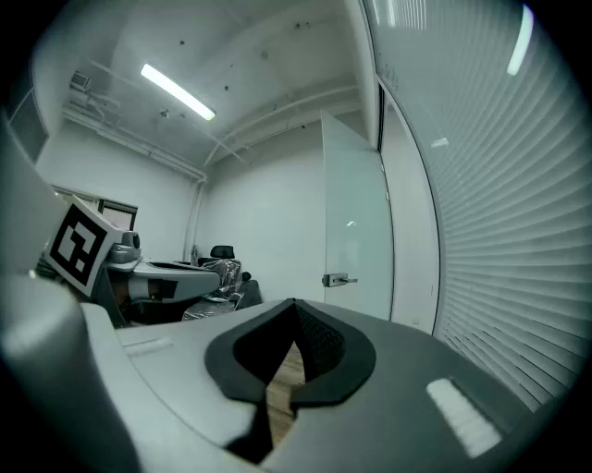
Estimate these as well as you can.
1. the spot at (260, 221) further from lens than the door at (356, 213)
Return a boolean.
True
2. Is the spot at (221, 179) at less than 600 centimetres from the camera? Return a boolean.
True
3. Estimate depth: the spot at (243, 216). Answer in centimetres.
Maybe 213.7 centimetres.
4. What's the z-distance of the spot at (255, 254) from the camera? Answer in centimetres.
Close to 194.6 centimetres.
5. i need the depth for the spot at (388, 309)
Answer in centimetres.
About 102.6 centimetres from the camera.
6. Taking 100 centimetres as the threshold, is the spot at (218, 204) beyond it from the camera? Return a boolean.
True
